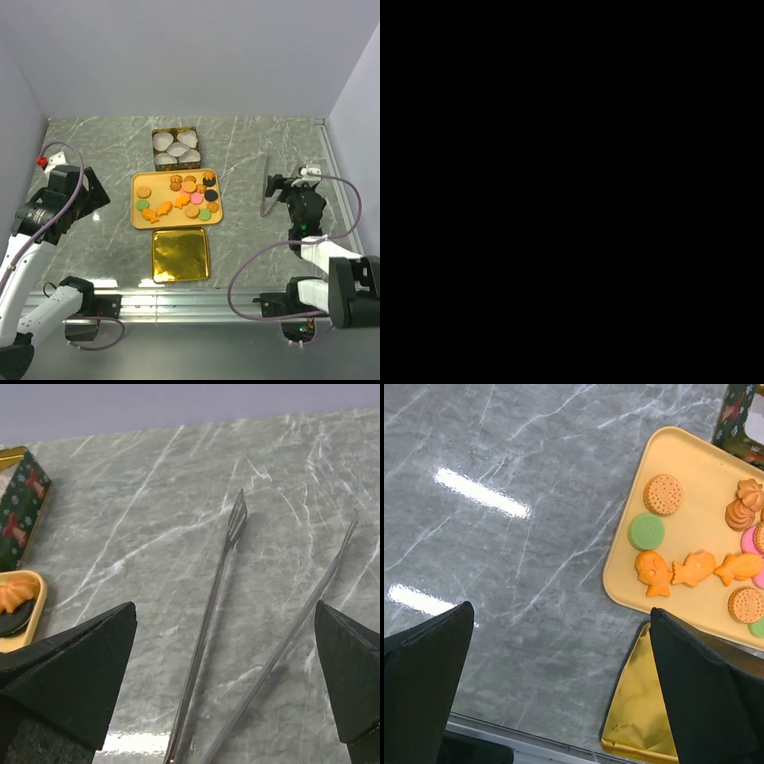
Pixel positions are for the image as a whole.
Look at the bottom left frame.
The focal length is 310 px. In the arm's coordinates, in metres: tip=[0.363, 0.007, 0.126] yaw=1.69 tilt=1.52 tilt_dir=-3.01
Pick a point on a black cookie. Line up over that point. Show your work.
Black cookie: pixel (8, 616)
Spot straight below the gripper: (247, 686)
Gap right in the picture ≈ -0.220 m
Gap up in the picture ≈ 0.062 m
Picture right, in the arm's axes = (cos(yaw), sin(yaw)) = (cos(1.69), sin(1.69)) = (-0.119, 0.993)
Picture up, in the arm's axes = (-sin(yaw), cos(yaw)) = (-0.993, -0.119)
Move = gap right * picture right + gap up * picture up = -0.220 * (-0.119, 0.993) + 0.062 * (-0.993, -0.119) = (-0.035, -0.226) m
New position = tip + move = (0.363, 0.007) + (-0.035, -0.226) = (0.328, -0.219) m
Distance to move = sqrt((-0.035)^2 + (-0.226)^2) = 0.229 m
Lined up to begin with (within 0.02 m)? 0.229 >= 0.02, so no
